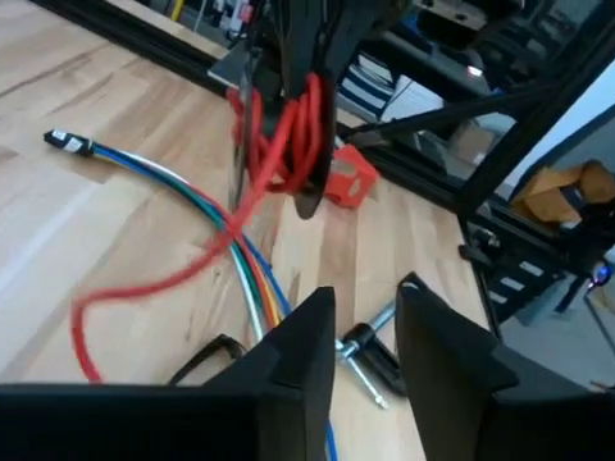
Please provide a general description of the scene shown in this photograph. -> The photograph shows a work surface holding a bundle of multicoloured wires, a metal tool with a dark handle, and a red object. Above the surface, a red cord is wound around a dark device, with its loose end hanging down. Black framework and assorted items are visible in the background.
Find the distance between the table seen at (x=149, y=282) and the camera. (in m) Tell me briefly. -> It's roughly 0.330 m from the lens.
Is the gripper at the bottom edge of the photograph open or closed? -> The gripper is open, with a visible gap between its fingers.
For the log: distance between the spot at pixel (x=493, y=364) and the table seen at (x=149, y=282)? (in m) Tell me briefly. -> I get 0.309 m.
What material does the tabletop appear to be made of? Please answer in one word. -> Wood
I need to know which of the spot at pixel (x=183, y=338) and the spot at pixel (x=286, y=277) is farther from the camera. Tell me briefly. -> The spot at pixel (x=286, y=277) is more distant.
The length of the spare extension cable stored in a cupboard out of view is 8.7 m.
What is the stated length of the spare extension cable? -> 8.7 m
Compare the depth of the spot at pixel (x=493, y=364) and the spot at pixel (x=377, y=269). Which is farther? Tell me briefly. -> It would be the spot at pixel (x=377, y=269).
